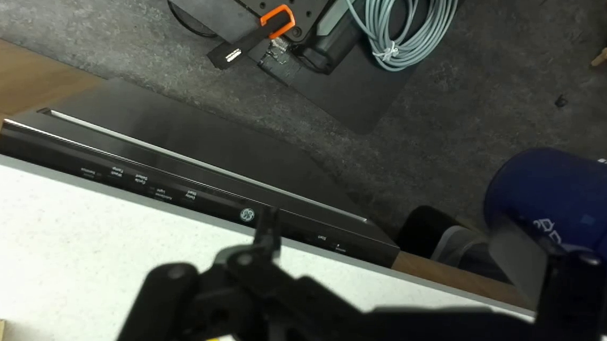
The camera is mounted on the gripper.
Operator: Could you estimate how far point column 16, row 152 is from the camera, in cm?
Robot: 47.1 centimetres.
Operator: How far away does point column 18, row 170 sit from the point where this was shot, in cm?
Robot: 42.2 centimetres.
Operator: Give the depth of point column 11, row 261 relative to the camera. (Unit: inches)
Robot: 17.7 inches.
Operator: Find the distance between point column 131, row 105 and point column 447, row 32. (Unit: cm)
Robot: 112.5 centimetres.
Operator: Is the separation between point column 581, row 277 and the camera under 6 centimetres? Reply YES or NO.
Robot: NO.
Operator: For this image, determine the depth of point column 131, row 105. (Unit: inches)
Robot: 33.1 inches.
